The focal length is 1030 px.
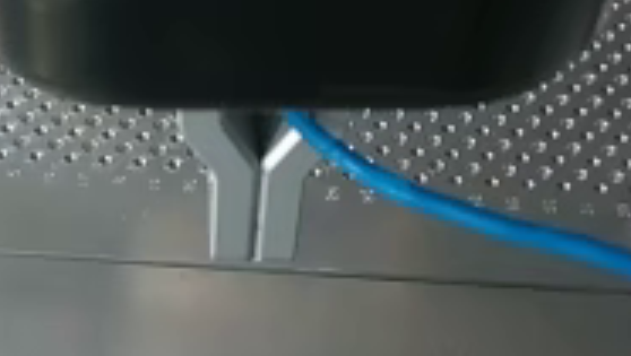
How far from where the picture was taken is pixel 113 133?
0.59m

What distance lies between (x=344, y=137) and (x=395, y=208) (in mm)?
59

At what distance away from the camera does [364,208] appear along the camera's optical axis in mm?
577

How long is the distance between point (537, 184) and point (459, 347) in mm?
125

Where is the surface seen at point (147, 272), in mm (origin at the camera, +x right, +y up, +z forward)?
(-87, -50, 531)

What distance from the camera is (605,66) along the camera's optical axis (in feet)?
2.23

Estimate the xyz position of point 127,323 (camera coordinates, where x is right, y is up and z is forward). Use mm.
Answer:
(-94, -73, 508)

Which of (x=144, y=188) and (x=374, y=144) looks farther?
(x=374, y=144)

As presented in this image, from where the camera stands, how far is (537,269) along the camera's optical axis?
1.852ft

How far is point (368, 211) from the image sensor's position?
576 millimetres

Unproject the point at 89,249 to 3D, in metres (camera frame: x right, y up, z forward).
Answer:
(-0.119, -0.038, 0.536)

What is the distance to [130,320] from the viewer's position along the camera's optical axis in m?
0.51

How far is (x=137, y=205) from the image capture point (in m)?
0.56

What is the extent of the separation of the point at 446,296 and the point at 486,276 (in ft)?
0.09

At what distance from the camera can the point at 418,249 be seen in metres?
0.56

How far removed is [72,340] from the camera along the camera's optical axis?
49.8 cm

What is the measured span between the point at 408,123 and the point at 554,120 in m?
0.09

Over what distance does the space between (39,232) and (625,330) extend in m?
0.31

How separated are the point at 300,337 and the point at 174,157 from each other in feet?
0.44
